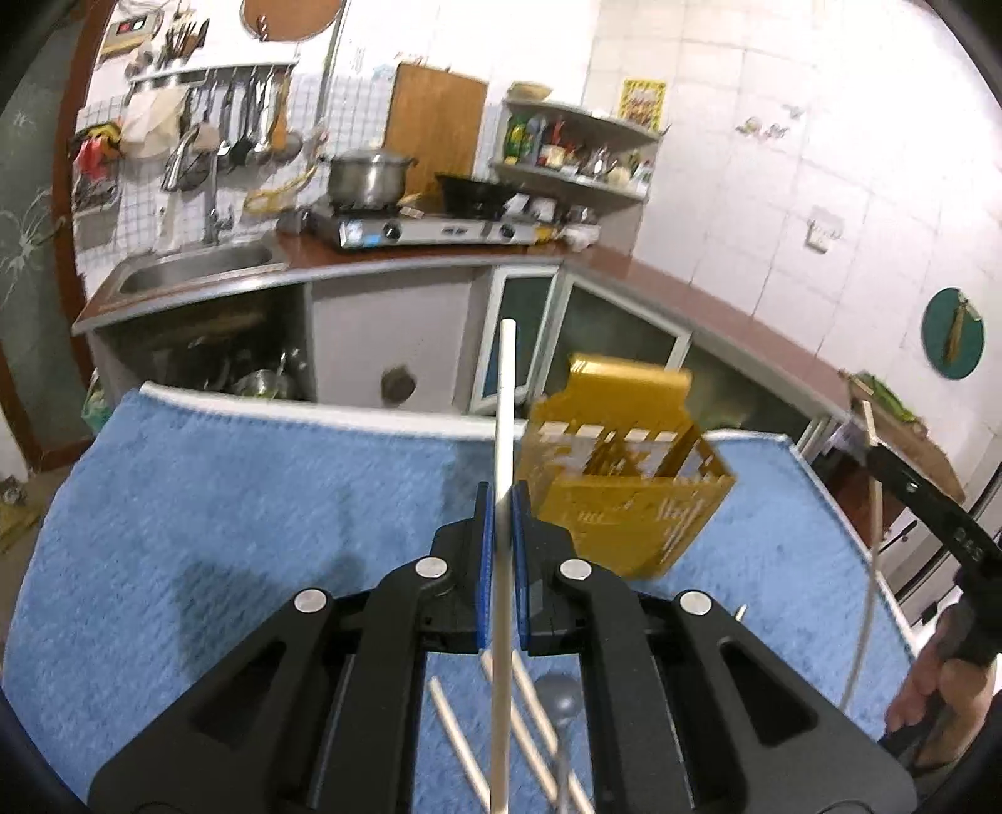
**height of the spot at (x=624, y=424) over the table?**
112 millimetres

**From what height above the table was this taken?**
270 millimetres

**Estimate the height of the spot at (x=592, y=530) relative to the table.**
77 millimetres

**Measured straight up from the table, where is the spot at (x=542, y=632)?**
203 millimetres

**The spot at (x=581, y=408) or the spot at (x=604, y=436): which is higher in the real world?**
the spot at (x=581, y=408)

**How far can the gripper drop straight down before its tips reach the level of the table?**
169 millimetres

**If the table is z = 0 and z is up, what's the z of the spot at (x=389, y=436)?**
0 millimetres

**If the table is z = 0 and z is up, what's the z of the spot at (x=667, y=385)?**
150 millimetres

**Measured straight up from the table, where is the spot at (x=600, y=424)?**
110 millimetres

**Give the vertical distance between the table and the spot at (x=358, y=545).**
0 millimetres

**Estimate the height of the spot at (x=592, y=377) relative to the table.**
148 millimetres

